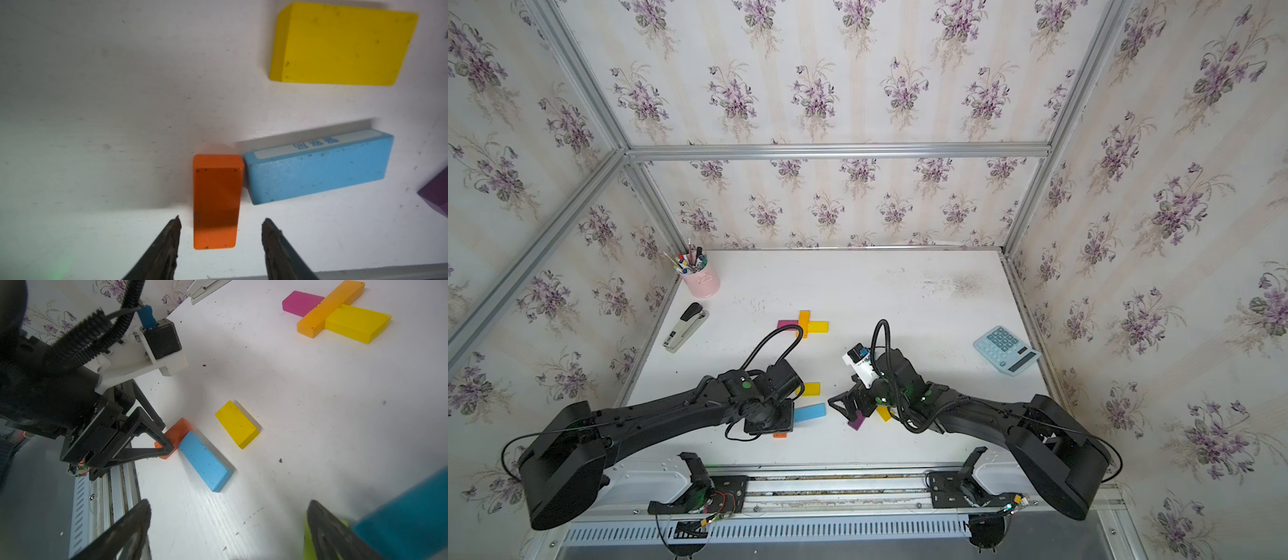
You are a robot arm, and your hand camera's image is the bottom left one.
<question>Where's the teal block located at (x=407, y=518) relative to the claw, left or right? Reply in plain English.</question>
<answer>The teal block located at (x=407, y=518) is positioned to the gripper's right.</answer>
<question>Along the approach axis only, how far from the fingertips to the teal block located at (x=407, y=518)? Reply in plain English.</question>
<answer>The forward offset of the teal block located at (x=407, y=518) from the gripper's fingertips along the tool axis is 0.8cm.</answer>
